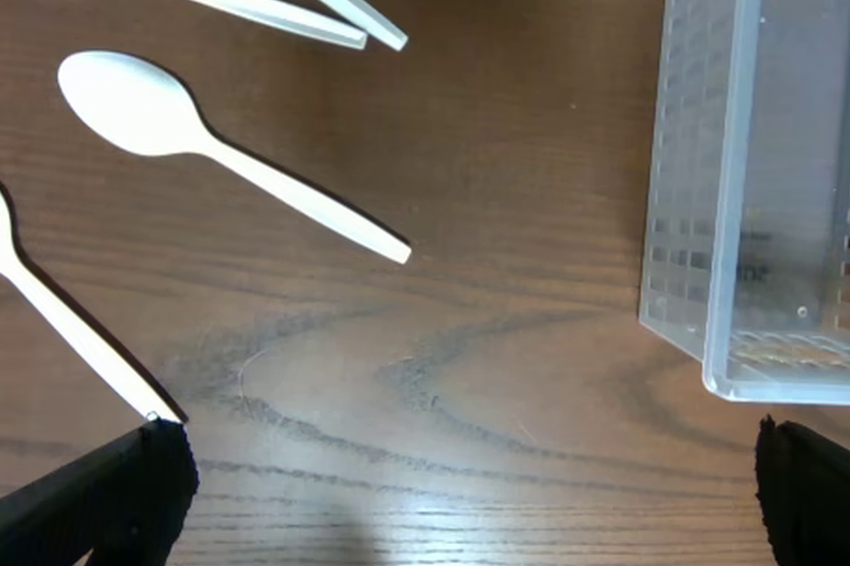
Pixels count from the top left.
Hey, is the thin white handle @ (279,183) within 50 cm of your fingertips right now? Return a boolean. True
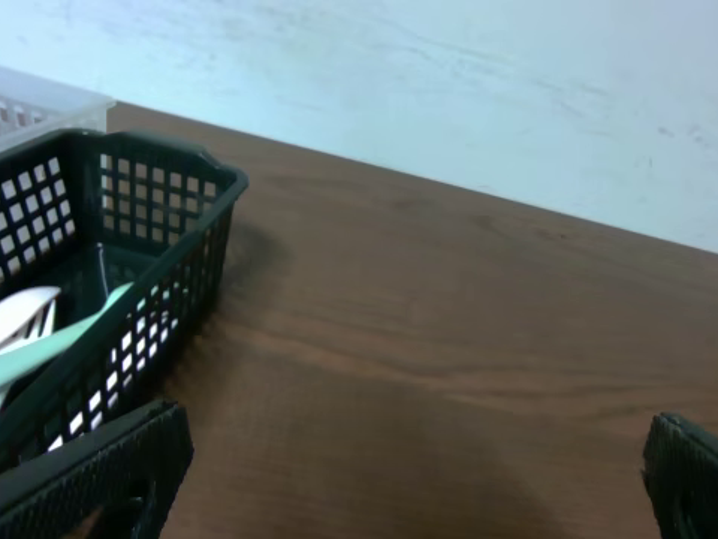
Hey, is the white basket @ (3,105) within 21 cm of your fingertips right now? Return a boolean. False
